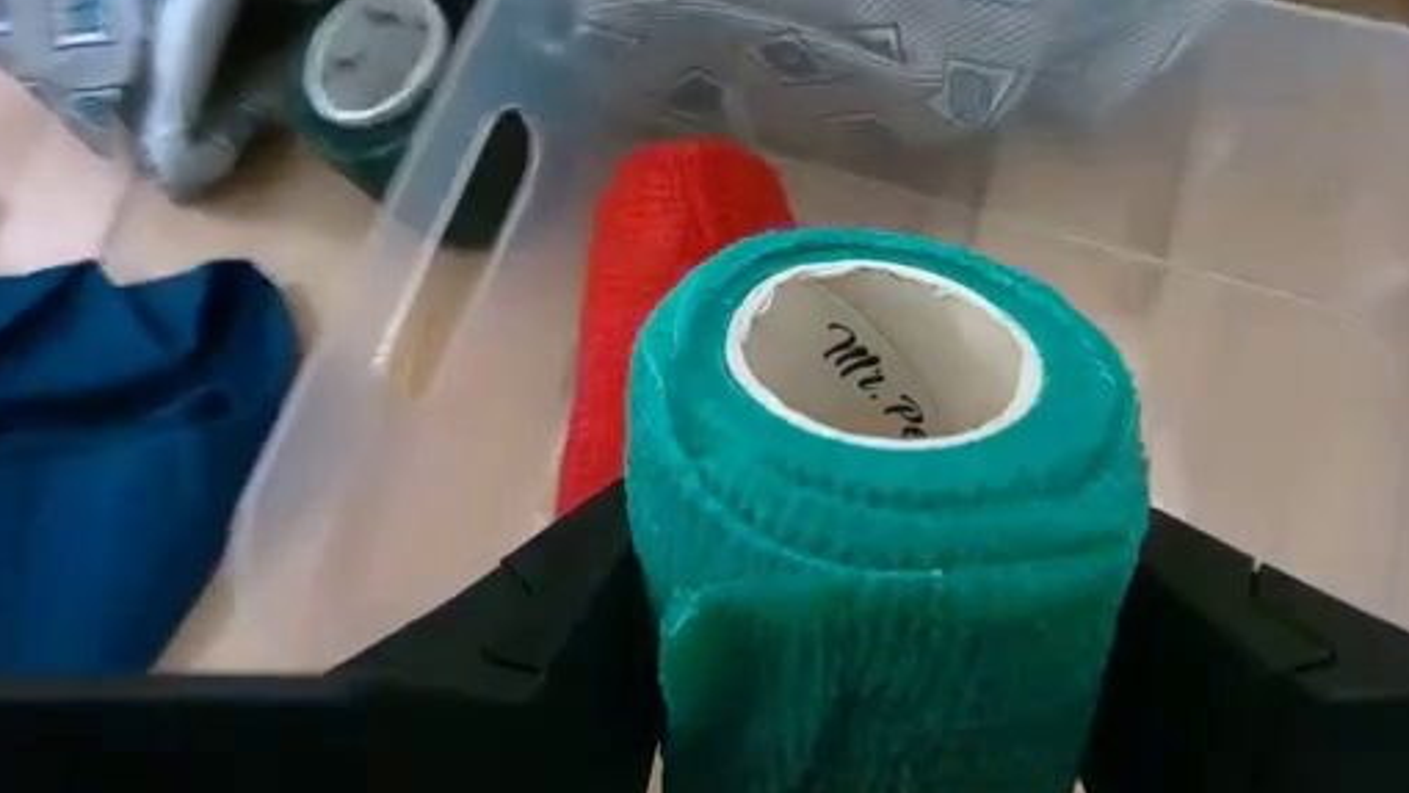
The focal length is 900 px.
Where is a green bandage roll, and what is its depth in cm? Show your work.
Pixel: (882, 460)
Edge pixels: (631, 523), (1145, 523)
Span in the image = 1145 - 631 = 514 px
Physical span ~ 4.0 cm
Depth = focal length * physical span / span in the image = 900 * 4.0 / 514 = 7.0 cm
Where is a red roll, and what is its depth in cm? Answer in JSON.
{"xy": [669, 239], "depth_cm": 17.0}
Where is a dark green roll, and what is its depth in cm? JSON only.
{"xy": [379, 59], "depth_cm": 18.5}
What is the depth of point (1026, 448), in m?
0.068
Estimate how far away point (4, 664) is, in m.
0.197
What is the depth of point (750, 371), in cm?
7.3
